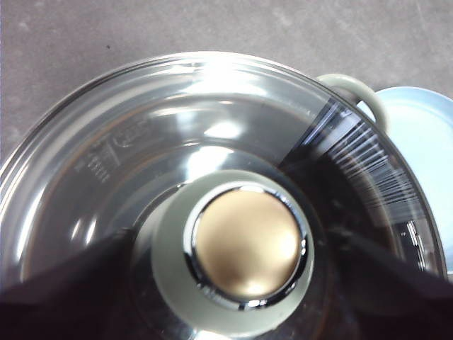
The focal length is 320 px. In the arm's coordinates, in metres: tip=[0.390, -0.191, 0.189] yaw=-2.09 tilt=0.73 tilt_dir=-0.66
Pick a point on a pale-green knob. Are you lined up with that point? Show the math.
Pale-green knob: at (244, 247)
Where the gripper would land, going straight down: (231, 235)
Error right in the picture ≈ 0.000 m
Error up in the picture ≈ -0.009 m
Picture right, in the arm's axes = (cos(yaw), sin(yaw)) = (cos(-2.09), sin(-2.09)) = (-0.496, -0.868)
Picture up, in the arm's axes = (-sin(yaw), cos(yaw)) = (0.868, -0.496)
Move = error right · picture right + error up · picture up = 0.000 · (-0.496, -0.868) + (-0.009) · (0.868, -0.496) = (-0.008, 0.004) m
Target = tip + move = (0.390, -0.191) + (-0.008, 0.004) = (0.382, -0.187) m
Length of the move = √((-0.008)² + 0.004²) = 0.009 m
Lined up (within 0.02 m)? 0.009 < 0.02, so yes
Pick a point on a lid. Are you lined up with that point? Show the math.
Lid: at (163, 141)
Where the gripper would land, going straight down: (231, 235)
Error right in the picture ≈ -0.036 m
Error up in the picture ≈ 0.065 m
Picture right, in the arm's axes = (cos(yaw), sin(yaw)) = (cos(-2.09), sin(-2.09)) = (-0.496, -0.868)
Picture up, in the arm's axes = (-sin(yaw), cos(yaw)) = (0.868, -0.496)
Move = error right · picture right + error up · picture up = -0.036 · (-0.496, -0.868) + 0.065 · (0.868, -0.496) = (0.074, -0.001) m
Target = tip + move = (0.390, -0.191) + (0.074, -0.001) = (0.464, -0.192) m
Length of the move = √(0.074² + (-0.001)²) = 0.074 m
Lined up (within 0.02 m)? 0.074 ≥ 0.02, so no
